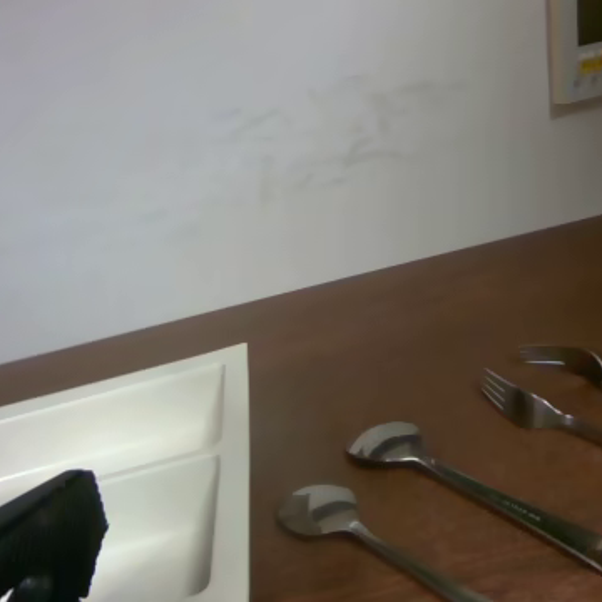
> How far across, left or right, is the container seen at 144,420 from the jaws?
Roughly 16.3 cm to the left for the container seen at 144,420.
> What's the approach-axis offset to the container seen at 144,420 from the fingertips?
Something like 26.7 cm.
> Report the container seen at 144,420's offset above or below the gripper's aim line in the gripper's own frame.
The TCP, moving up or down in gripper coordinates to center on the container seen at 144,420, needs to go 18.7 cm down.
